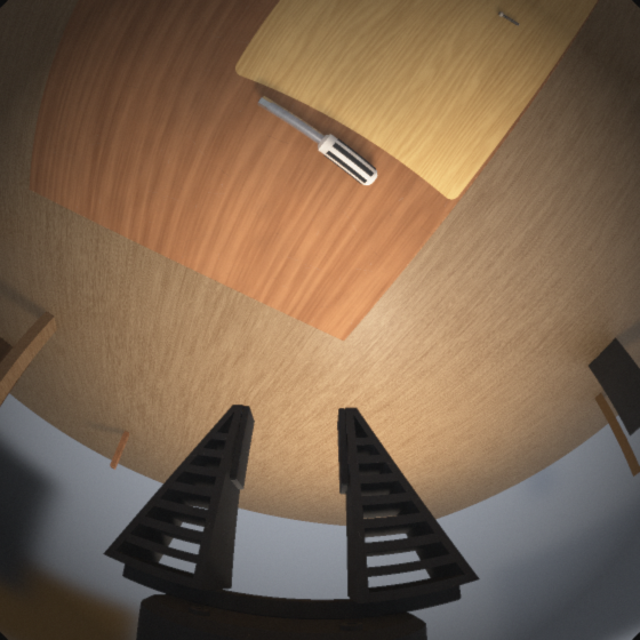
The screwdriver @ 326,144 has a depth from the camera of 7.7 in.
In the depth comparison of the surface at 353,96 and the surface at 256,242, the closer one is the surface at 353,96.
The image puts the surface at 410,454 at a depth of 75.4 in.
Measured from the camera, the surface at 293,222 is 10.1 in away.
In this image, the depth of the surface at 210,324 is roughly 45.8 in.
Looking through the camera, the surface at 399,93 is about 6.9 in away.
